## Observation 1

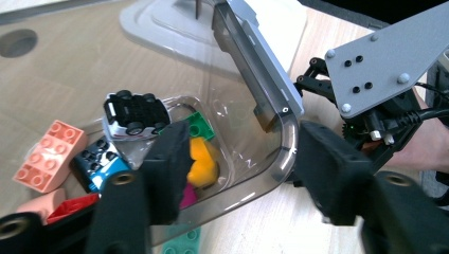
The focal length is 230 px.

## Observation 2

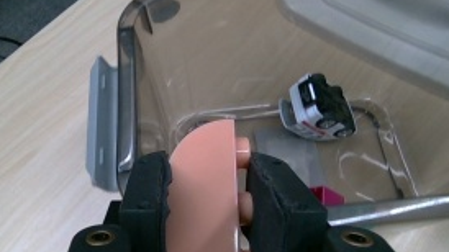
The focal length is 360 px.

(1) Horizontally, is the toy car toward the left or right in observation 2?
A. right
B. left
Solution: A.
